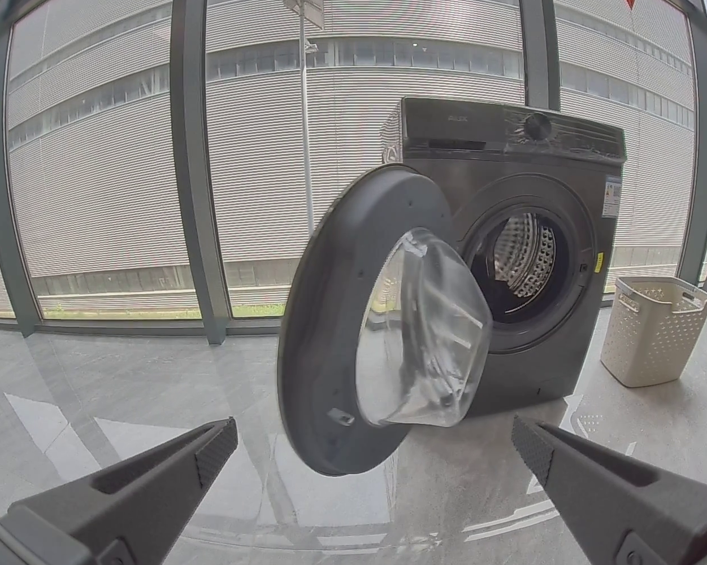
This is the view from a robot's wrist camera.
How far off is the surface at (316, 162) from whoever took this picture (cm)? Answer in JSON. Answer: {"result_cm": 116.1}
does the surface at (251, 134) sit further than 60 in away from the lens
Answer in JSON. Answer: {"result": false}
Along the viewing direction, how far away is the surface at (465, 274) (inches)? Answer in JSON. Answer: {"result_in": 17.0}
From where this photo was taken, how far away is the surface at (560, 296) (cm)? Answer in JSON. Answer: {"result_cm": 66.4}
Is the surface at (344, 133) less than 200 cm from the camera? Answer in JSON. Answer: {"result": true}
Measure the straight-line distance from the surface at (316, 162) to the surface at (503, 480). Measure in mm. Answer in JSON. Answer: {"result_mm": 1255}
